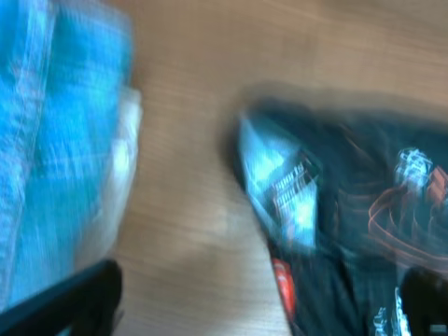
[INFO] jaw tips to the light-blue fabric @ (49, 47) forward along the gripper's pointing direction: 10.9 centimetres
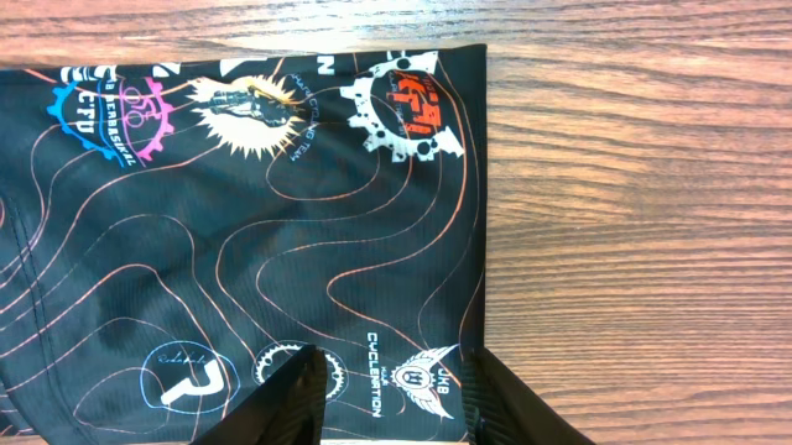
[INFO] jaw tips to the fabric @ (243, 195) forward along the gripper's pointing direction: 8.5 centimetres
